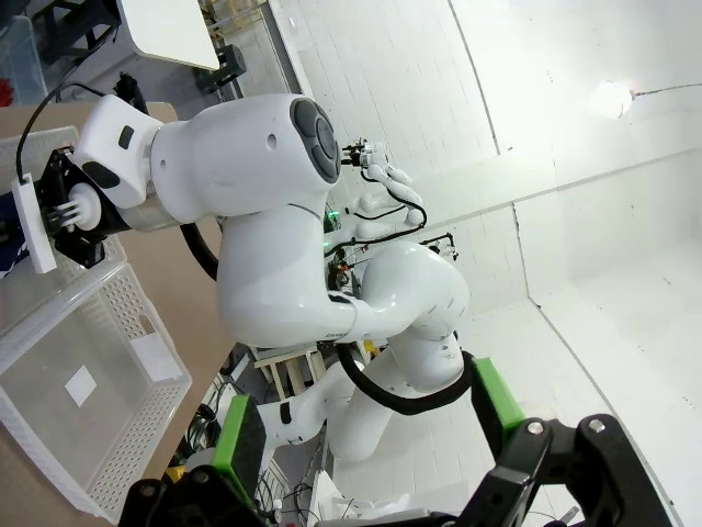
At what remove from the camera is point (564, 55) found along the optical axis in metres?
3.005

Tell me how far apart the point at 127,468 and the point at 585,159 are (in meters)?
4.230

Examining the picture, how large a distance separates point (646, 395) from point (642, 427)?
306mm

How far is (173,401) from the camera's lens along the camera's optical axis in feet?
1.784

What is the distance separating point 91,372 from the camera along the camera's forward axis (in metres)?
0.499

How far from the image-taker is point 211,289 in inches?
33.09

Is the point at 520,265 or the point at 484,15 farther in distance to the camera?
the point at 520,265

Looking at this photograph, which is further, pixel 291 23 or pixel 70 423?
pixel 291 23

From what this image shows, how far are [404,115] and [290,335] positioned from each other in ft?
11.537

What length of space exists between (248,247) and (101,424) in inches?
15.78

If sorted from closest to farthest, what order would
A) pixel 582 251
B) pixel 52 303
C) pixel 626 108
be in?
pixel 52 303, pixel 626 108, pixel 582 251

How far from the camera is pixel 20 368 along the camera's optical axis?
36.2cm

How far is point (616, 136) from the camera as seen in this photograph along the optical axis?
3.224m

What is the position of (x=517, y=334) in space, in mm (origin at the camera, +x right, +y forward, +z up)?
(1658, 3536, -595)

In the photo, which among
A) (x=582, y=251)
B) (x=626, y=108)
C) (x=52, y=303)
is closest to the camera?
(x=52, y=303)

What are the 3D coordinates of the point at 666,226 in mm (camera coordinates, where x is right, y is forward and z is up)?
(3688, 3469, 518)

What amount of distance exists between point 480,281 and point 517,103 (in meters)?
1.838

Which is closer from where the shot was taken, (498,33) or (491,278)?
(498,33)

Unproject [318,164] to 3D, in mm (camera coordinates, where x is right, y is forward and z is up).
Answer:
(-17, 261, 73)

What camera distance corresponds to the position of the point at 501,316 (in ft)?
12.936

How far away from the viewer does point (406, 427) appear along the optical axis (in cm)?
300.4

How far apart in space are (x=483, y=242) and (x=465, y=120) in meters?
1.219

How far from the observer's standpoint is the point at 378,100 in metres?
3.415
